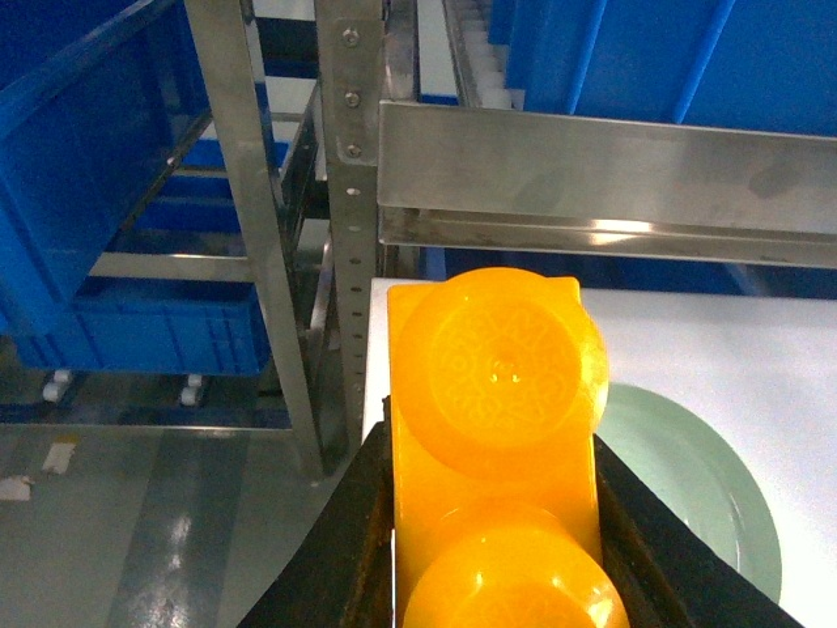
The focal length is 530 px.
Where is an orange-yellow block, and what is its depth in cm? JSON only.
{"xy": [498, 359], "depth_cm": 7.2}
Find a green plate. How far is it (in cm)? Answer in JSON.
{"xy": [667, 445], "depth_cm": 37.5}
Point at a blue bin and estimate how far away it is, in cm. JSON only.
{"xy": [102, 92], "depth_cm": 50.2}
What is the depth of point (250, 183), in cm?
46.7
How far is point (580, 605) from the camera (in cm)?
6.3
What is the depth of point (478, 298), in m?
0.076
